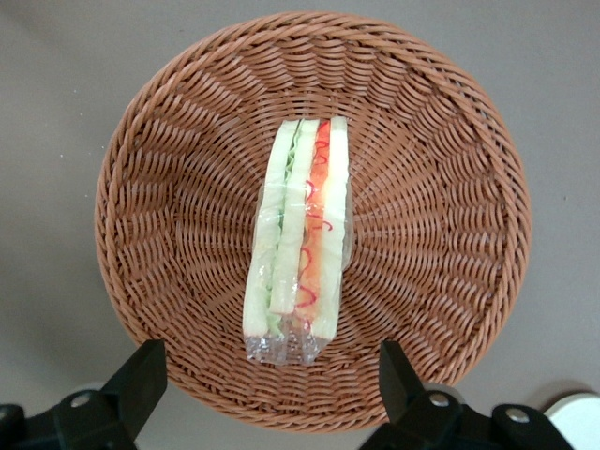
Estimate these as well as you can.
A vertical line starts at the photo's centre and slides sideways. To reach a side edge without ever crossing the basket located at column 170, row 187, which way should it slide, right or left? Answer: Right
Which border of the frame, right or left, lies furthest from the basket located at column 170, row 187? Answer: Right
